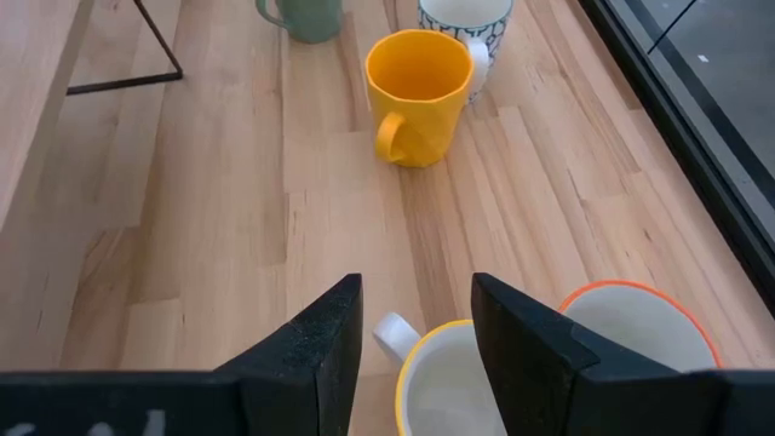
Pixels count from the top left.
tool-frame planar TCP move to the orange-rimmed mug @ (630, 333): Right by 13.2 cm, down by 8.8 cm
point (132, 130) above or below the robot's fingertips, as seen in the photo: Above
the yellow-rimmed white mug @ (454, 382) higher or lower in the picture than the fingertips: Lower
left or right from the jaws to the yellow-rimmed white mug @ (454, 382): Right
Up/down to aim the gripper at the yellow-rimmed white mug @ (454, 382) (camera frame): Down
